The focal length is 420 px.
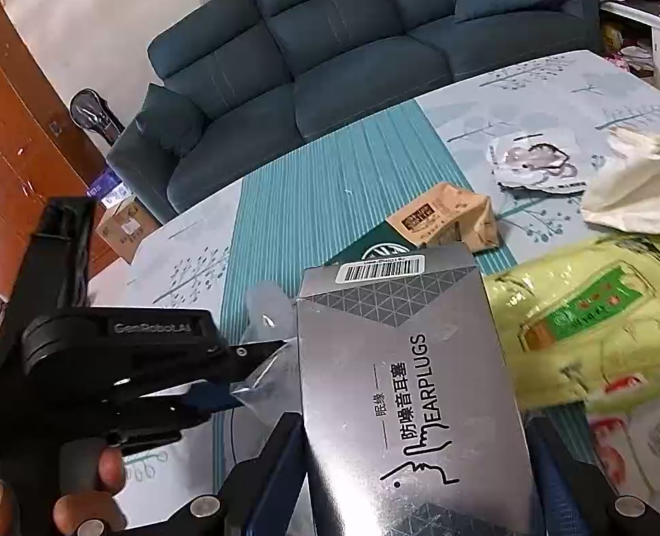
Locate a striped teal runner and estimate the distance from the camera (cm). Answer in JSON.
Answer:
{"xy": [330, 182], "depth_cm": 45.7}

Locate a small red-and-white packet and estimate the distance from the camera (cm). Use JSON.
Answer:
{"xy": [656, 441], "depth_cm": 14.5}

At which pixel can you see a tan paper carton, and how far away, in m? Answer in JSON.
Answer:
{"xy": [446, 216], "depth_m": 0.274}

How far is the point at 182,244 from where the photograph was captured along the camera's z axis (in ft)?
1.756

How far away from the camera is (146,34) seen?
208.6cm

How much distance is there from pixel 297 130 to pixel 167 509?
1539 millimetres

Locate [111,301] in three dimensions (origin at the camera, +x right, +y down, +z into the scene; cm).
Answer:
(-140.3, 16.4, 238.3)

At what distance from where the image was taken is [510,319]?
22.2 centimetres

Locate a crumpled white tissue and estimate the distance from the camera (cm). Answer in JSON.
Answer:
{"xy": [650, 189], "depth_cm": 20.6}

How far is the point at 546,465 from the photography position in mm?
83

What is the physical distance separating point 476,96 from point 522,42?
133.0cm

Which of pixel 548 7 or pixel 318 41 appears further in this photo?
pixel 318 41

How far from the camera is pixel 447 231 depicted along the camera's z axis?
272 millimetres

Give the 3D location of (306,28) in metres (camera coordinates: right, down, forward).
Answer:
(-0.182, -1.254, 1.927)

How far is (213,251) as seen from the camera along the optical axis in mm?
477

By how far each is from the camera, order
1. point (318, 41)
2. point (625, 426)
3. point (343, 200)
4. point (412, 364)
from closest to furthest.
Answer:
point (412, 364) → point (625, 426) → point (343, 200) → point (318, 41)

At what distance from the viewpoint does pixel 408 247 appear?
271 mm

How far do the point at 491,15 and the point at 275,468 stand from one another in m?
2.022

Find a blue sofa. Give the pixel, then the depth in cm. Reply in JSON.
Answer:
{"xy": [371, 26], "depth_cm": 188.5}

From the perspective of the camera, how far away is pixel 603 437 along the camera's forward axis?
16.0 cm

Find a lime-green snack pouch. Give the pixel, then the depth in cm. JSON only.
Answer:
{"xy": [602, 318], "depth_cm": 18.1}

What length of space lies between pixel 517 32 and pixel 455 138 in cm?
145.2

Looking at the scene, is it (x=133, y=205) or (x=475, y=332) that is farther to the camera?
(x=133, y=205)
